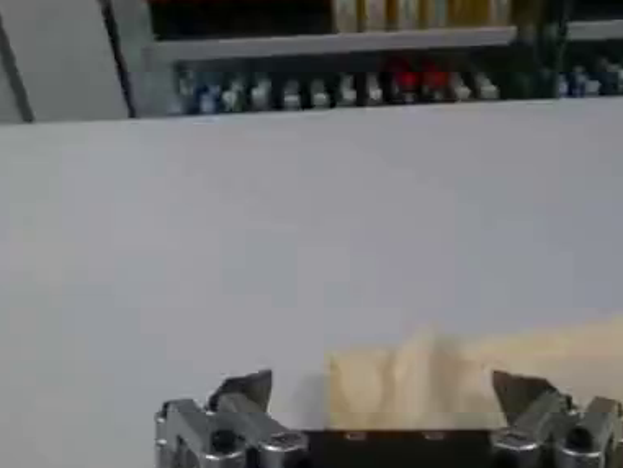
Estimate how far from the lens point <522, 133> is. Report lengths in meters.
0.525 meters
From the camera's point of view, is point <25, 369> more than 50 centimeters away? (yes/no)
no
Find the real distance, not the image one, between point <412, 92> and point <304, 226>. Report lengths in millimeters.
1055 millimeters
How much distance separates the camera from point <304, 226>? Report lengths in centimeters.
39.9 centimeters
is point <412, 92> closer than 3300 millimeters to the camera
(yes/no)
yes
